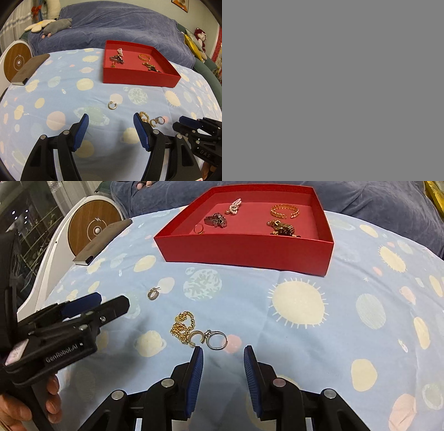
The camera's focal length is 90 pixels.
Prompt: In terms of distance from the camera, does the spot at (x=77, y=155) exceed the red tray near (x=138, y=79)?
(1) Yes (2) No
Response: 2

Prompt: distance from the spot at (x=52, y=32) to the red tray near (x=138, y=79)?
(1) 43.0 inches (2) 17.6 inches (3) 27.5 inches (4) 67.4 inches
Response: 1

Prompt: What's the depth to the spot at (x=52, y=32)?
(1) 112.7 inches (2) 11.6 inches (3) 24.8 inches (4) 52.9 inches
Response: 3

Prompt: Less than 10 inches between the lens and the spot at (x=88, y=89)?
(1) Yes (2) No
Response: 1

